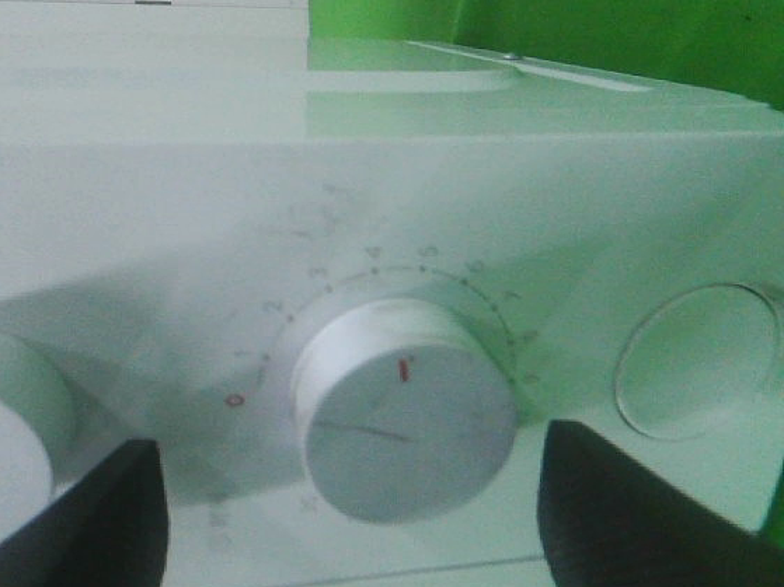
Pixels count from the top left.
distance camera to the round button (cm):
13.0
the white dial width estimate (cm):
3.5
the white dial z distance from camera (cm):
11.0
